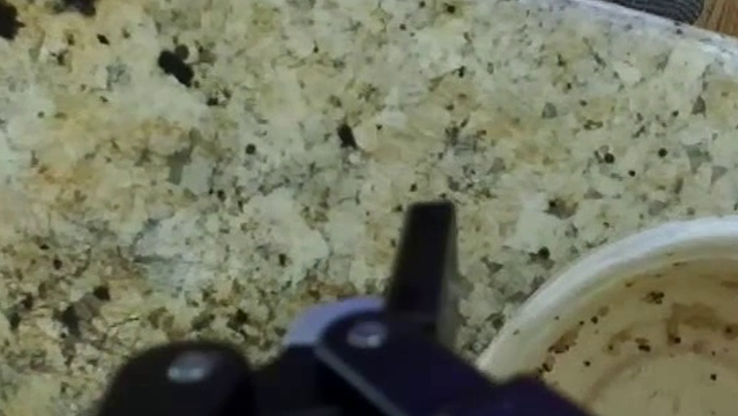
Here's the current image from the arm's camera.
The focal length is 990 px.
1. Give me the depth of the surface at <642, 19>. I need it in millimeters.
~396 millimetres.
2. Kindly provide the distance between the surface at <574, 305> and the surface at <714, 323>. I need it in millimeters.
~82 millimetres.
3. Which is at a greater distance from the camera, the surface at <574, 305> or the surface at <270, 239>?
The surface at <270, 239>.
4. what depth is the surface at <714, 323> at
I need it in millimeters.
~381 millimetres.
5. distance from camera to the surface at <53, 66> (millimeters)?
~447 millimetres.
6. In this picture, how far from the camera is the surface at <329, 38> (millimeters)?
~419 millimetres.
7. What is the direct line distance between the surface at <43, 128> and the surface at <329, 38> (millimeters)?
~129 millimetres.
